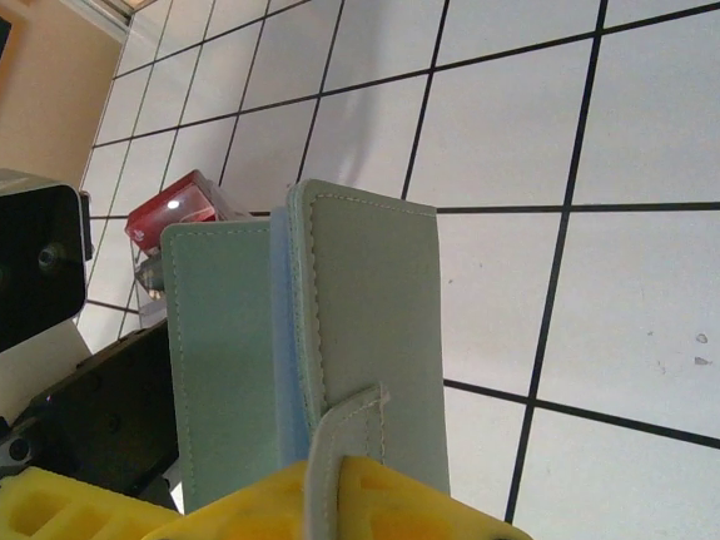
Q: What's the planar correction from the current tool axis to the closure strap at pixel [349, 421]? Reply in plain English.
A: You'd go 0.4 centimetres right and 0.7 centimetres up.
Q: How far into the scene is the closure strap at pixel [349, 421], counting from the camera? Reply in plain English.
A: It's roughly 9.9 centimetres from the lens.
